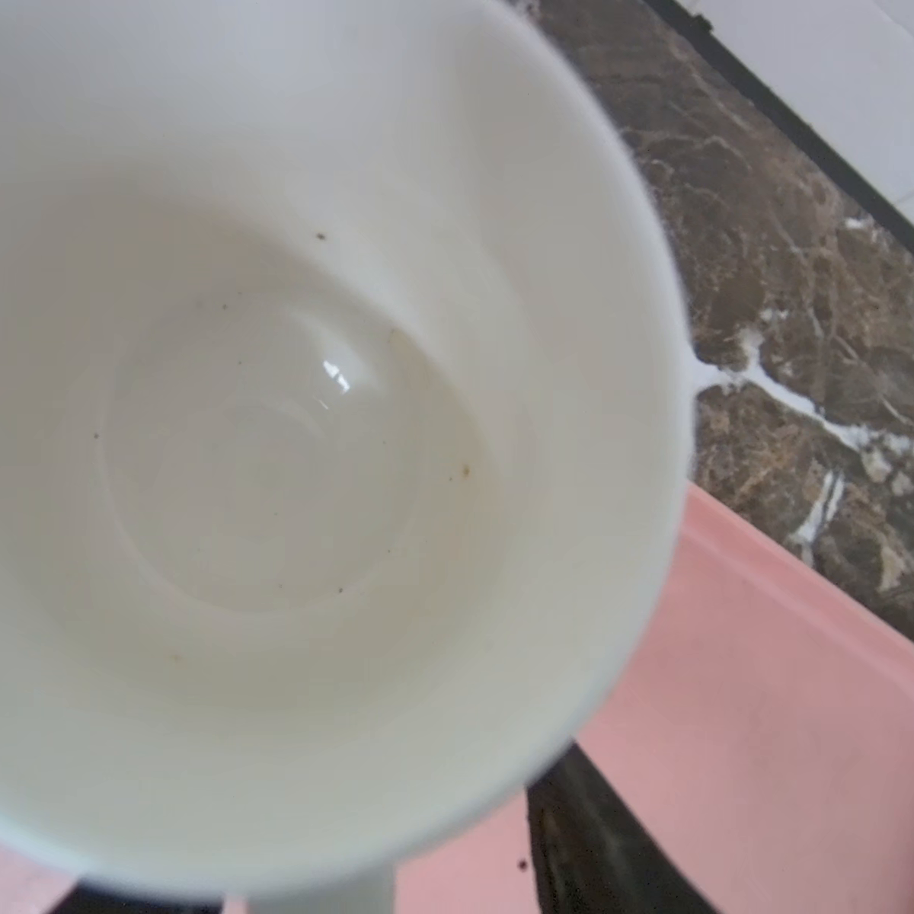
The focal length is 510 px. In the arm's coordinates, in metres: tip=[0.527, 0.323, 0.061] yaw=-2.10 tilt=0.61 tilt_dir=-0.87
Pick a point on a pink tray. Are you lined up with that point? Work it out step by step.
Pink tray: pixel (790, 744)
Where the gripper would land if it went straight down: (343, 679)
Gap right in the picture ≈ 0.144 m
Gap up in the picture ≈ -0.030 m
Picture right, in the arm's axes = (cos(yaw), sin(yaw)) = (cos(-2.10), sin(-2.10)) = (-0.505, -0.863)
Picture up, in the arm's axes = (-sin(yaw), cos(yaw)) = (0.863, -0.505)
Move = gap right × picture right + gap up × picture up = 0.144 × (-0.505, -0.863) + (-0.030) × (0.863, -0.505) = (-0.099, -0.109) m
Target = tip + move = (0.527, 0.323) + (-0.099, -0.109) = (0.428, 0.214) m
Distance to move = √((-0.099)² + (-0.109)²) = 0.147 m
Lined up (within 0.02 m)? 0.147 ≥ 0.02, so no
